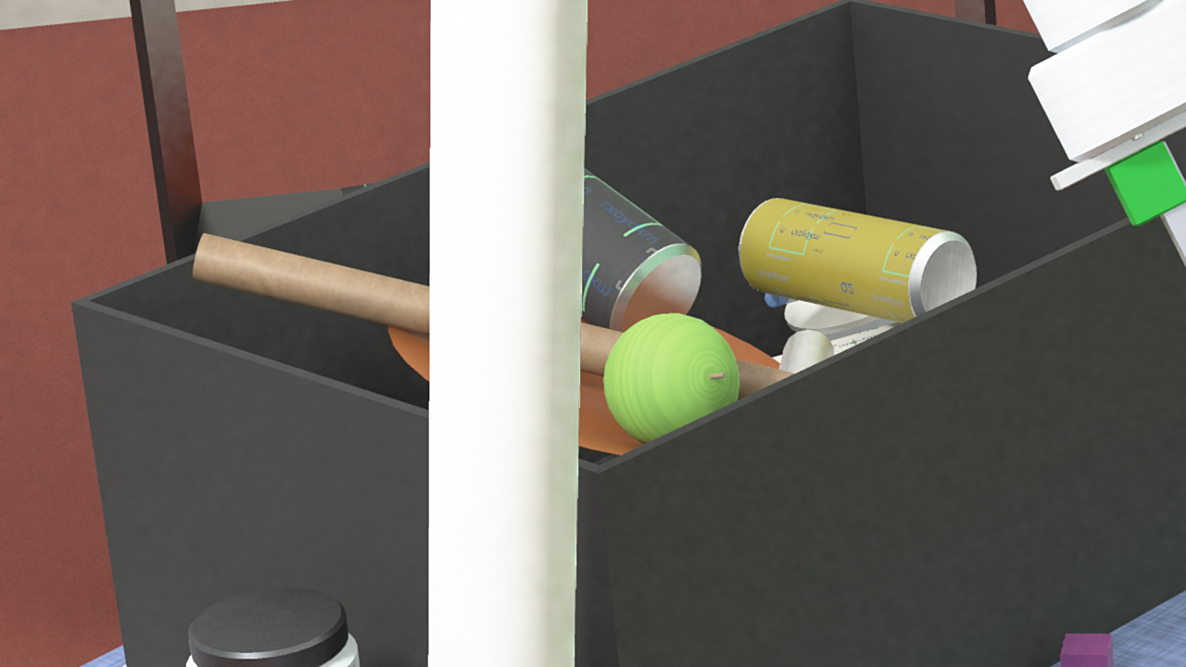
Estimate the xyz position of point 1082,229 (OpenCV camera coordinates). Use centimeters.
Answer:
(29.0, -6.2, 246.1)

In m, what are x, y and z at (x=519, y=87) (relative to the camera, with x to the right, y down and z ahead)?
(-0.030, -0.101, 1.713)

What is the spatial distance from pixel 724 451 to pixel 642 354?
0.395ft

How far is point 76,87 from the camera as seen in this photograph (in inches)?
209.63

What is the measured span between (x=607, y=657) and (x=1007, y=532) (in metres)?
0.28

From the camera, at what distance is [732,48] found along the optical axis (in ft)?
8.13

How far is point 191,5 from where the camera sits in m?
5.60

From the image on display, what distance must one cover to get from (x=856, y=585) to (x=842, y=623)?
2.0 cm

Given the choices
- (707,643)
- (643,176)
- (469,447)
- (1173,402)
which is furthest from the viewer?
(643,176)

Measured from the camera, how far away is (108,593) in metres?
3.85

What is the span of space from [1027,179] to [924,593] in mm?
467

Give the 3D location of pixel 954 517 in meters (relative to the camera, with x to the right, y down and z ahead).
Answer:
(0.181, 0.092, 2.085)

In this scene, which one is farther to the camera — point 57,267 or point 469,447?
point 57,267

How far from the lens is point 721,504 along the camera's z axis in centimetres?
196.2

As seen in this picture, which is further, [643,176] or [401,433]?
[643,176]

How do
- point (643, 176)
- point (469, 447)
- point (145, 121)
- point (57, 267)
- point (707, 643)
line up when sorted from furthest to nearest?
point (145, 121) > point (57, 267) > point (643, 176) > point (707, 643) > point (469, 447)

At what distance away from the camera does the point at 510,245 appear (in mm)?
1743

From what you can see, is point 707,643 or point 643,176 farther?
point 643,176

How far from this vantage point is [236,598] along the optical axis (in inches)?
79.04

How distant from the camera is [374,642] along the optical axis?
207.5 centimetres

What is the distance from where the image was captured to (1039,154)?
246.7 centimetres

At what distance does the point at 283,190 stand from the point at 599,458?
2439 mm

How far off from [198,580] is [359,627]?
131 millimetres
